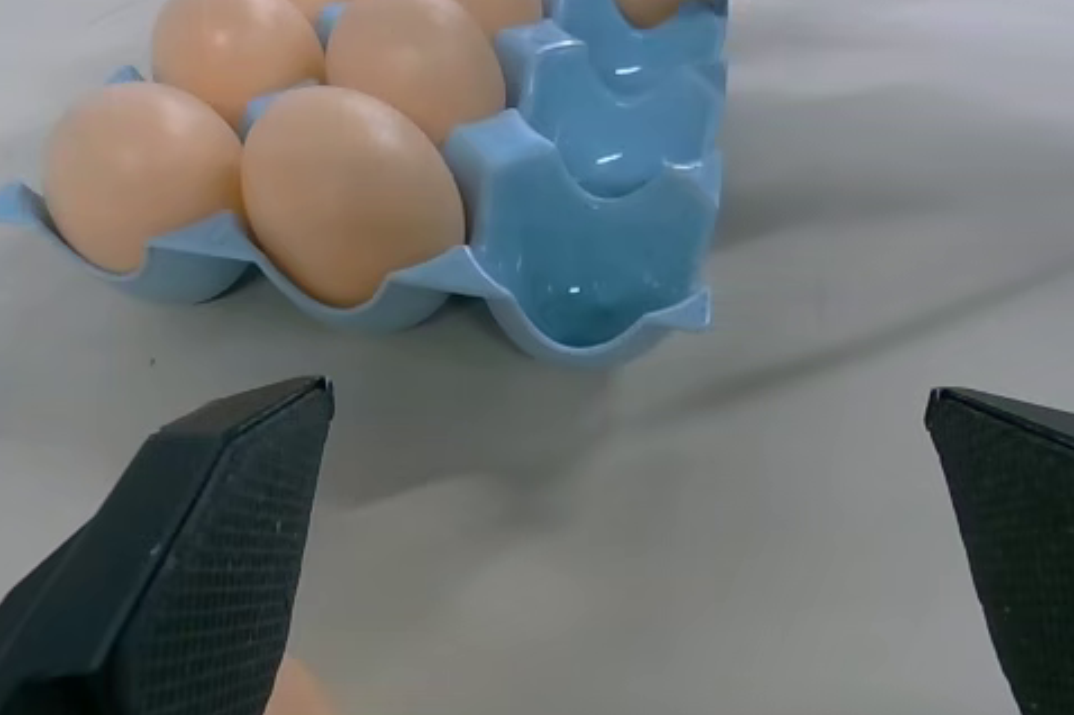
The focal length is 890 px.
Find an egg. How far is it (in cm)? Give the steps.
Location: (349, 189)
Edge pixels: (285, 95), (395, 270)
Apparent size = √((395 - 285)² + (270 - 95)²) = 207 px
Physical size ≈ 4.1 cm
Depth = focal length × physical size / apparent size = 890 × 4.1 / 207 = 17.6 cm
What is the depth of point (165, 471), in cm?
7.2
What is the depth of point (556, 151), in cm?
18.3
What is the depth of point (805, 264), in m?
0.224
